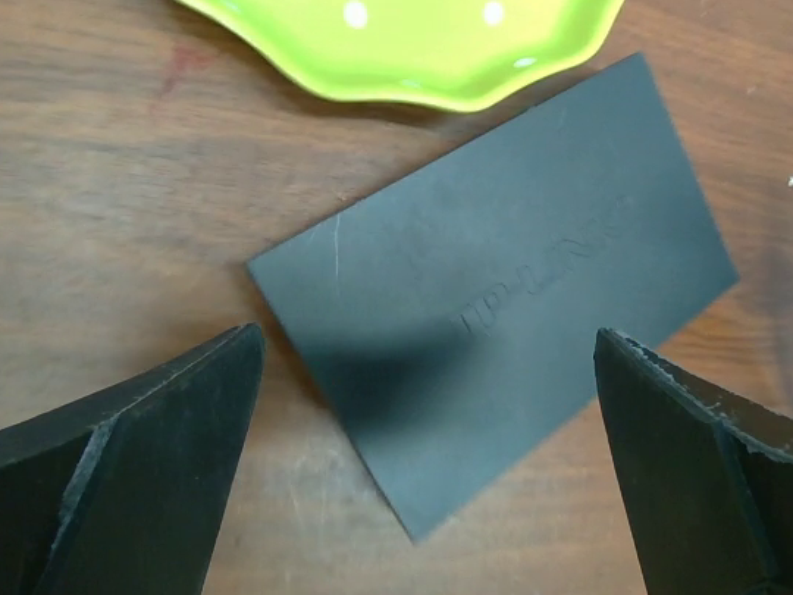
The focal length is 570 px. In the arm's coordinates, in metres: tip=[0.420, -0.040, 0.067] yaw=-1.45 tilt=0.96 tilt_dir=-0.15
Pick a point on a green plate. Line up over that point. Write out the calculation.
Green plate: at (444, 0)
Spot straight below the gripper: (398, 334)
Error right in the image ≈ 0.018 m
Error up in the image ≈ 0.114 m
Image right, in the arm's axes = (cos(yaw), sin(yaw)) = (cos(-1.45), sin(-1.45)) = (0.121, -0.993)
Image up, in the arm's axes = (-sin(yaw), cos(yaw)) = (0.993, 0.121)
Move = error right × image right + error up × image up = 0.018 × (0.121, -0.993) + 0.114 × (0.993, 0.121) = (0.115, -0.004) m
New position = tip + move = (0.420, -0.040) + (0.115, -0.004) = (0.535, -0.044) m
Length of the move = √(0.115² + (-0.004)²) = 0.115 m
Already lined up (within 0.02 m)? 0.115 ≥ 0.02, so no
